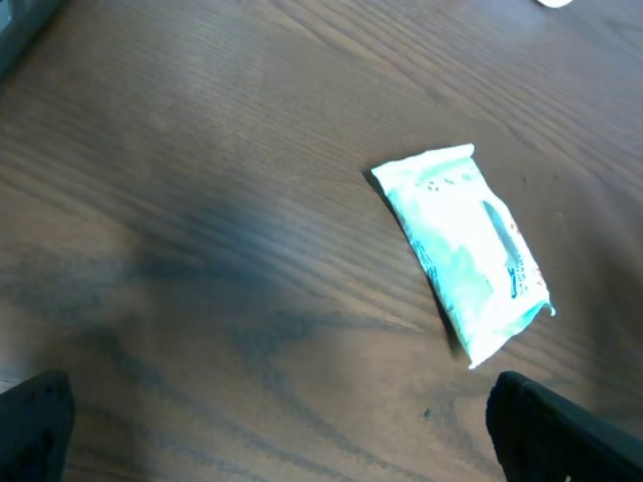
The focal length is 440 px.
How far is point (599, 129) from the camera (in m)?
0.395
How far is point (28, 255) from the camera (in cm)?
17.8
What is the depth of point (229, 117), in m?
0.241
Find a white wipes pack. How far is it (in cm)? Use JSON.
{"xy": [466, 241], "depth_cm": 24.4}
